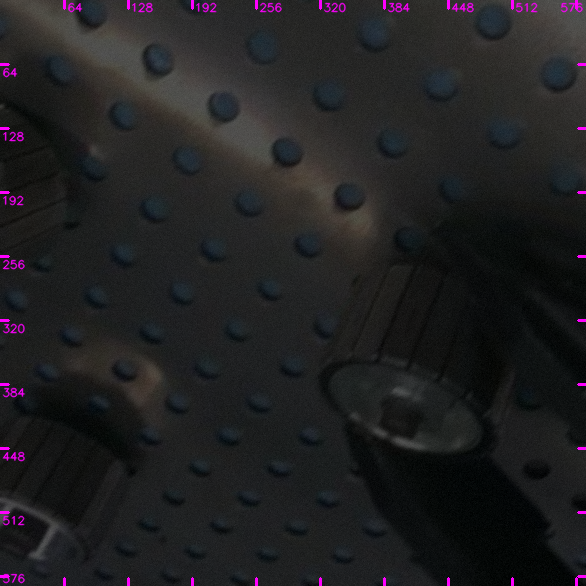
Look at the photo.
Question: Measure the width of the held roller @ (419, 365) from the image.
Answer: 3.8 cm

